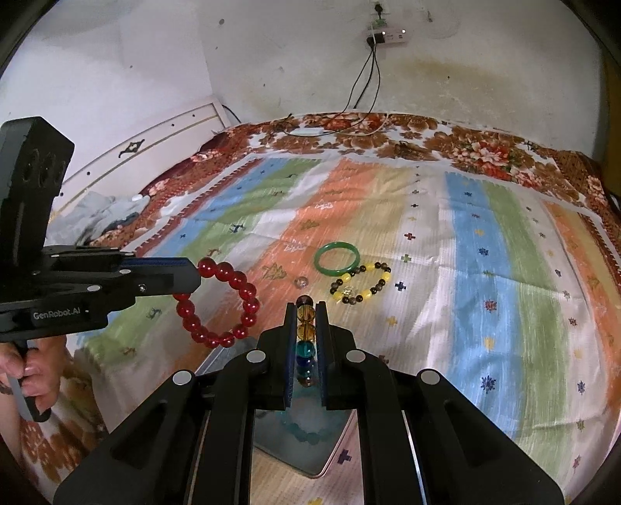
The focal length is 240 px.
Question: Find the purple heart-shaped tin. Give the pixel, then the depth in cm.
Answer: There isn't a purple heart-shaped tin in this view.

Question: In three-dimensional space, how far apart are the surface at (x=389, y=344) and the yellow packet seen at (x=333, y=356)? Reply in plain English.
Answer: I can't spot any yellow packet.

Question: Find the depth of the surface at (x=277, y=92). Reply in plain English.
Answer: The surface at (x=277, y=92) sits about 100.4 cm away.

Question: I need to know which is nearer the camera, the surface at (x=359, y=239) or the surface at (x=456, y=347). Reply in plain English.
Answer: The surface at (x=456, y=347) is in front.

